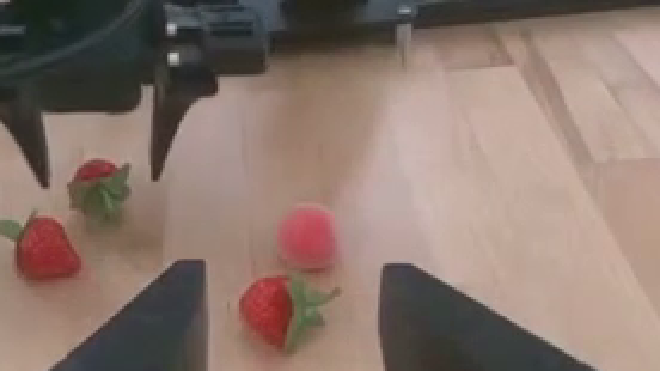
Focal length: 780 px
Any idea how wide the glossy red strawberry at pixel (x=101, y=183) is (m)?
0.032 metres.
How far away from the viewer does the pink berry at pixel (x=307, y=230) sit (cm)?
39.8 centimetres.
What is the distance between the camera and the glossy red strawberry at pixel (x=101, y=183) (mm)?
437 millimetres.
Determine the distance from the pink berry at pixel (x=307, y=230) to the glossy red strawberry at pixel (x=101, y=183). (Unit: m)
0.120 metres.
